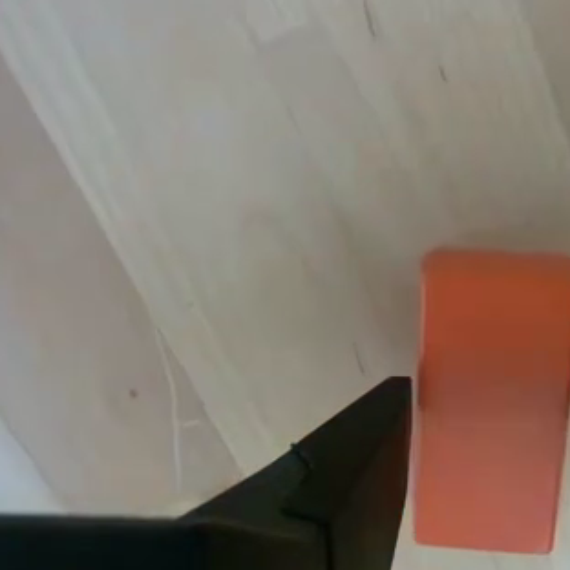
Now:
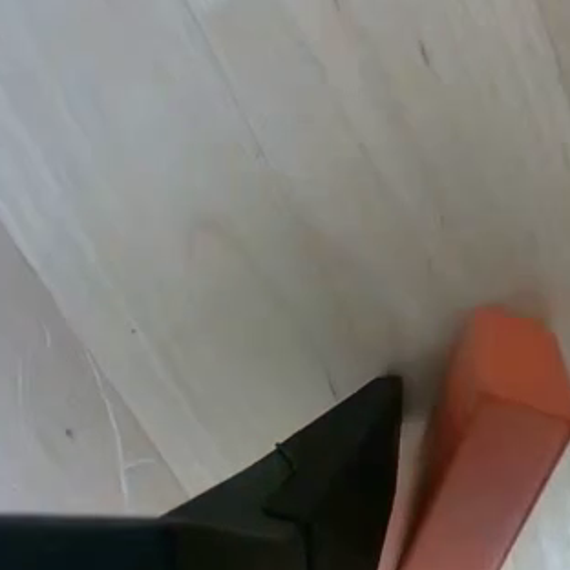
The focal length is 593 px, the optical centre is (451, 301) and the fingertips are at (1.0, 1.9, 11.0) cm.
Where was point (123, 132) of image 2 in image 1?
[197, 140]
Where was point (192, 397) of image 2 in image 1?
[238, 365]
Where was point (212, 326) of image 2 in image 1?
[259, 303]
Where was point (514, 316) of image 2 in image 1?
[511, 289]
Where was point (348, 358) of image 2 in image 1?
[371, 330]
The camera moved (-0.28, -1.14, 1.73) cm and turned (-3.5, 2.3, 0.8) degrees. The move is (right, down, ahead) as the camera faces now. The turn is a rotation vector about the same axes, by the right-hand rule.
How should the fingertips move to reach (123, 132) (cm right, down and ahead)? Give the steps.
Same point in image 1: (197, 140)
Lens distortion: small
Without the rotation = (197, 140) rotated by (3.5, -2.3, -0.8) degrees = (161, 101)
Shift in x = 161 − 123 = 38 px
Pixels from centre = 161 − 451 = -290 px
Depth = (focal length × move right − pixels from centre × move ahead) / shift = (593 × (-0.28) − (-290) × 1.73) / 38 = (-166.04 − (-501.7)) / 38 = 335.66 / 38 = 8.8 cm
Right of the camera = (x − centre x) × depth / focal length = (123 − 451) × 8.8 / 593 = -4.9 cm
Down from the camera = (y − centre y) × depth / focal length = (132 − 301) × 8.8 / 593 = -2.5 cm
Offset = (right, down, depth) − fingertips = (-4.9, -2.5, 8.8) − (1.0, 1.9, 11.0) = (-5.9, -4.4, -2.2) cm
Between the fingers? no
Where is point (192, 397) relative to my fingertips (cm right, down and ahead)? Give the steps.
Same point in image 1: (238, 365)
Lens distortion: small
Without the rotation = (238, 365) rotated by (3.5, -2.3, -0.8) degrees = (213, 332)
Shift in y = 332 − 397 = -65 px
Pixels from centre = 332 − 301 = 31 px
Depth = (focal length × move down − pixels from centre × move ahead) / shift = (593 × (-1.14) − 31 × 1.73) / (-65) = (-676.02 − 53.63) / (-65) = -729.65 / (-65) = 11.2 cm
Right of the camera = (x − centre x) × depth / focal length = (192 − 451) × 11.2 / 593 = -4.9 cm
Down from the camera = (y − centre y) × depth / focal length = (397 − 301) × 11.2 / 593 = 1.8 cm
Offset = (right, down, depth) − fingertips = (-4.9, 1.8, 11.2) − (1.0, 1.9, 11.0) = (-5.9, -0.1, 0.2) cm
Between the fingers? no
